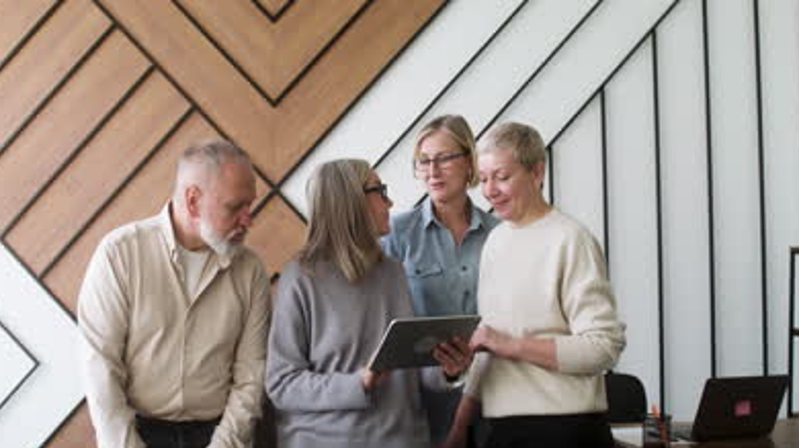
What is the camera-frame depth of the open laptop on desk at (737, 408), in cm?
315.0
